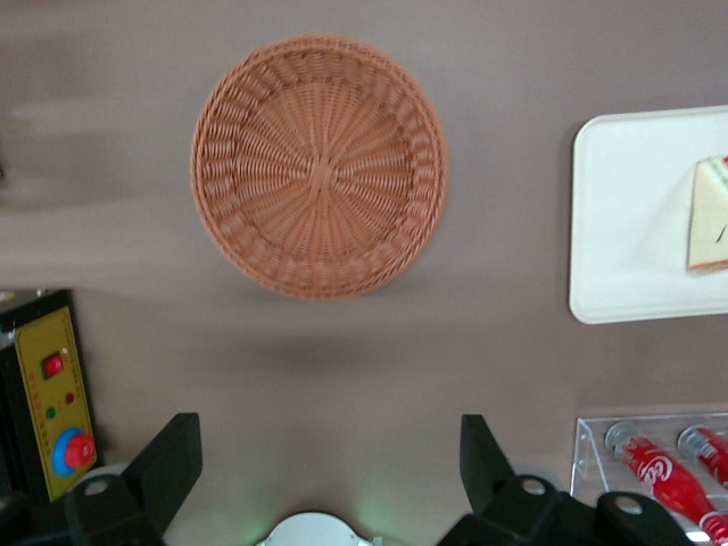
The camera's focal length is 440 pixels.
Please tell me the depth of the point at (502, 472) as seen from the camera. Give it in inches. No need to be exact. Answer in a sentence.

The distance between the lens and the point at (502, 472) is 4in.

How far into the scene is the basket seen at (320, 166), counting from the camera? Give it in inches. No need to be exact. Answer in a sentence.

From the viewpoint of this photo, the basket seen at (320, 166) is 21in away.

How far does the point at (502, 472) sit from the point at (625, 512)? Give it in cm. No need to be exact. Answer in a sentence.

A straight line from the point at (625, 512) to the point at (502, 472) would be 3cm long.

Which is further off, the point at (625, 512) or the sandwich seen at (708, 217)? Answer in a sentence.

Of the point at (625, 512) and the sandwich seen at (708, 217), the more remote from the camera is the sandwich seen at (708, 217).

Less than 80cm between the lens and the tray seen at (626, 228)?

Yes.

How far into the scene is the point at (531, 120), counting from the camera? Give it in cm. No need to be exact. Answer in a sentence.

The point at (531, 120) lies at roughly 54cm from the camera.

